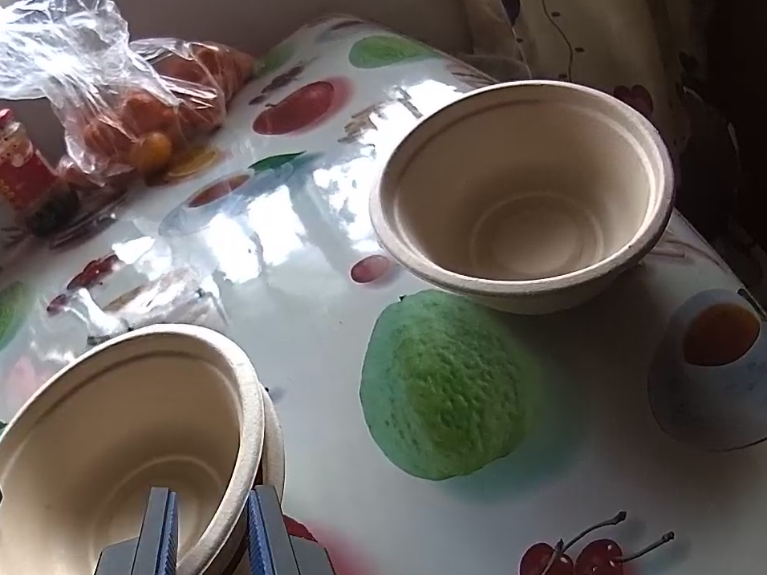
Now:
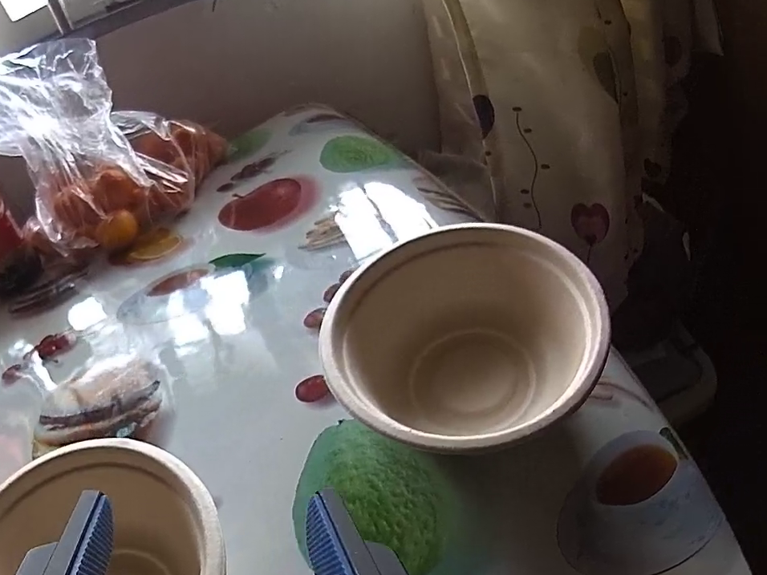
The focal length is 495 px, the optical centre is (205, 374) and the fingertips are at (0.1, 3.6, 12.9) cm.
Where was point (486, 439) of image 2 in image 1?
[560, 278]
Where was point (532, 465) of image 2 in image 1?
[612, 327]
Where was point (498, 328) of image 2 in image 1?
[555, 189]
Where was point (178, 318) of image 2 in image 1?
[221, 224]
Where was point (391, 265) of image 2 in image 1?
[435, 130]
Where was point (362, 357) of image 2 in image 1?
[416, 220]
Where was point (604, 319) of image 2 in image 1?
[664, 161]
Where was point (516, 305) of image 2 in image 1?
[570, 163]
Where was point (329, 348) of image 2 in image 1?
[379, 212]
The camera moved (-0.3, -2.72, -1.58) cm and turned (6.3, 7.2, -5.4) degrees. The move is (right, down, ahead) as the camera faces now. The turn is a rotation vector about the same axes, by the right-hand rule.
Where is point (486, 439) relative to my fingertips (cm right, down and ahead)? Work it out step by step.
Same point in image 1: (560, 278)
Lens distortion: too large to triangulate
Depth by eye: about 15.0 cm
Right of the camera: about 9.7 cm
Down from the camera: about 2.2 cm
From the fingertips = (right, down, depth) - fingertips = (9.7, 2.2, 15.0) - (0.1, 3.6, 12.9) = (9.6, -1.4, 2.1) cm
If I closed now, would that point be between the fingertips? no
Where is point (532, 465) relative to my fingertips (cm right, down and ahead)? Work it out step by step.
Same point in image 1: (612, 327)
Lens distortion: too large to triangulate
Depth by eye: about 17.8 cm
Right of the camera: about 14.2 cm
Down from the camera: about 3.9 cm
From the fingertips = (right, down, depth) - fingertips = (14.2, 3.9, 17.8) - (0.1, 3.6, 12.9) = (14.1, 0.3, 4.9) cm
If I closed now, would that point be between the fingertips? no
